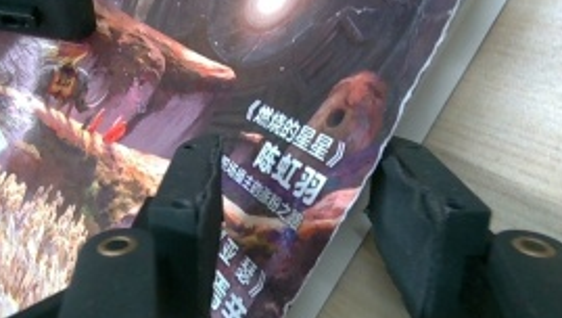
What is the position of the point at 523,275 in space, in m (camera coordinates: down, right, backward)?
(0.016, 0.033, -0.064)

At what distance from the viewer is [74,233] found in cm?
15.5

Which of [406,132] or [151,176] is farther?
[151,176]

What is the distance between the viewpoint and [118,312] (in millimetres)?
56

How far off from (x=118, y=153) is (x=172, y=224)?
0.302 feet

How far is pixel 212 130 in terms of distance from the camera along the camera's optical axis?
0.457ft

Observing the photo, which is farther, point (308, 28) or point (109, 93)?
point (109, 93)

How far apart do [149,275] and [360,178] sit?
0.047 metres

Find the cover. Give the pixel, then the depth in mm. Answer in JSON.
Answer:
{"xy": [232, 15], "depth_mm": 147}

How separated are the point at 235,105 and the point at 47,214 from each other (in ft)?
0.275

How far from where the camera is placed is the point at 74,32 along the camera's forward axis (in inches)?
6.47

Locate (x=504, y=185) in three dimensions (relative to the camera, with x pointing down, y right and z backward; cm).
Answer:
(0.6, 5.0, -10.6)

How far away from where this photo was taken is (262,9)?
142 mm

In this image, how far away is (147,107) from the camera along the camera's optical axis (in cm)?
15.4

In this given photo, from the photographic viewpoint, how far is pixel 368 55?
10.0cm

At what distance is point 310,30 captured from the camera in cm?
11.7

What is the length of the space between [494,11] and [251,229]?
85 mm

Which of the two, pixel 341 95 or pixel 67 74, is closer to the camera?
pixel 341 95
